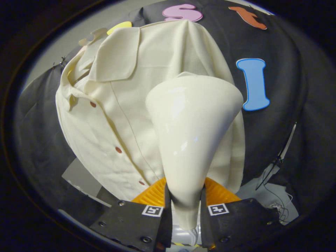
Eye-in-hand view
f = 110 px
What depth would a depth sensor at the camera report for the point at (144, 207)?
[A] 3.6 cm [B] 6.2 cm

B

What's the extra depth of the point at (241, 81) beyond the point at (226, 194)?
[A] 33.9 cm [B] 20.2 cm [C] 56.7 cm [D] 12.1 cm

A

How far away from the viewer does the point at (221, 195) sit?
[A] 4.9 cm [B] 17.8 cm [C] 7.6 cm [D] 11.6 cm

C

Checking: how far is the point at (271, 112) from my camera right now?
[A] 84.7 cm [B] 164.0 cm [C] 317.2 cm [D] 43.8 cm

D

Estimate, in the real 3D scene, the distance from the point at (283, 142) to the point at (221, 195).
[A] 262.1 cm [B] 94.0 cm [C] 437.7 cm [D] 157.0 cm

B

From this vantage point, how far off is the point at (260, 66)?
[A] 33.7 cm [B] 9.9 cm [C] 18.2 cm [D] 5.3 cm

A

I want to know how far the point at (271, 112) is from the point at (260, 66).
[A] 16.6 cm [B] 54.6 cm [C] 9.1 cm [D] 30.1 cm

D

How far does the point at (283, 142) lie from the point of view of this shot?
[A] 52.9 cm [B] 139.7 cm [C] 86.0 cm [D] 227.1 cm

A

